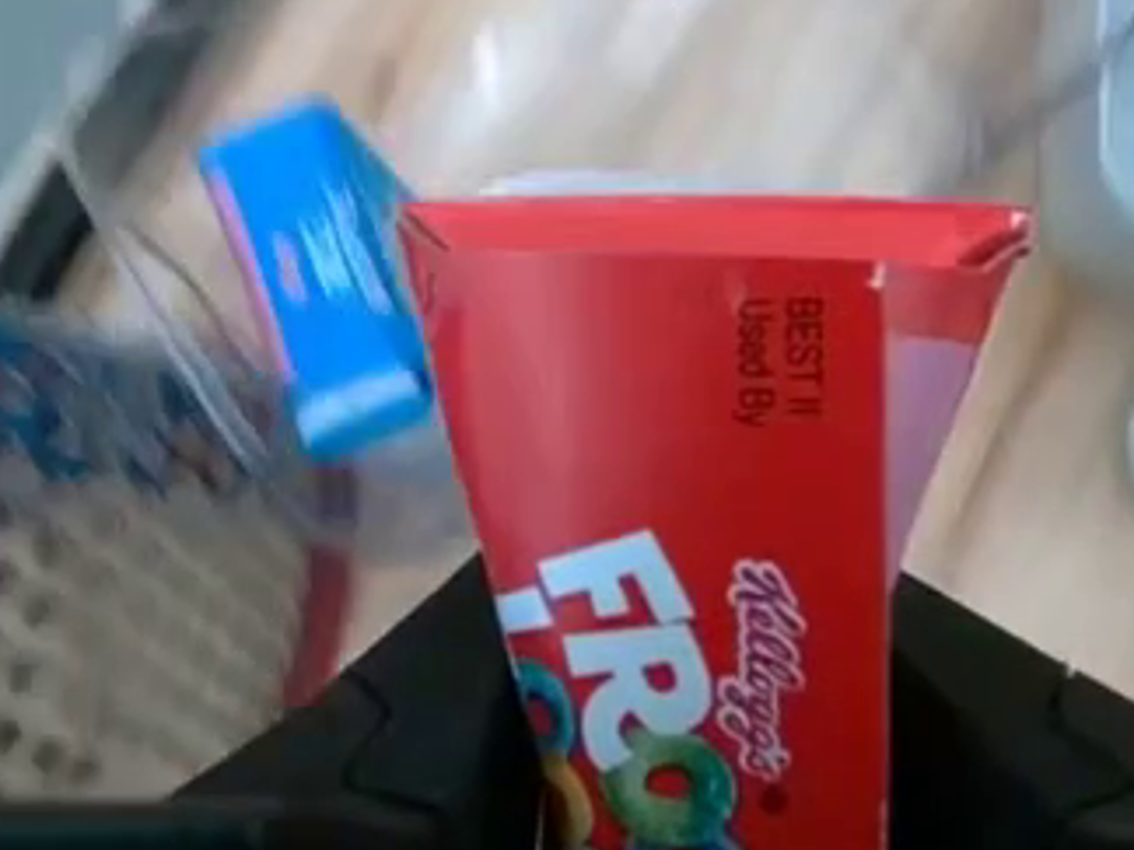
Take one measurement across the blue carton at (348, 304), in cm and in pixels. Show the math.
Physical size ≈ 8.0 cm
Edge pixels: (278, 112), (395, 431)
Size in pixels = √((395 − 278)² + (431 − 112)²) = 340 px
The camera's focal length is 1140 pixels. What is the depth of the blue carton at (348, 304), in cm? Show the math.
Depth = focal length × physical size ÷ size in pixels = 1140 × 8.0 ÷ 340 = 26.8 cm
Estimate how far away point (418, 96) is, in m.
0.404
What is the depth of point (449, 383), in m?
0.074
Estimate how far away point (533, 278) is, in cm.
7.0
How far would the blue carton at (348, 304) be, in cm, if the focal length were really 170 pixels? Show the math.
Depth = focal length × physical size ÷ size in pixels = 170 × 8.0 ÷ 340 = 4.0 cm
